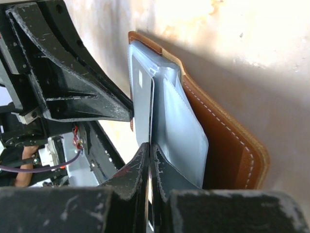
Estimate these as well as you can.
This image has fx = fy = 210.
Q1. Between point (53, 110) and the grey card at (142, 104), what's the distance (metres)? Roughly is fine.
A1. ~0.09 metres

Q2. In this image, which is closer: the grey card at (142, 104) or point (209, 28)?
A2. point (209, 28)

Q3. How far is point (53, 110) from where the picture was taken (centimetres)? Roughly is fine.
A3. ~20 centimetres

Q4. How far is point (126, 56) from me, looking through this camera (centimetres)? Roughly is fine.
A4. ~21 centimetres

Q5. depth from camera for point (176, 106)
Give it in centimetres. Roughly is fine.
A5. ~12 centimetres

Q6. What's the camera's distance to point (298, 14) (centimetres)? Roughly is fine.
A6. ~8 centimetres

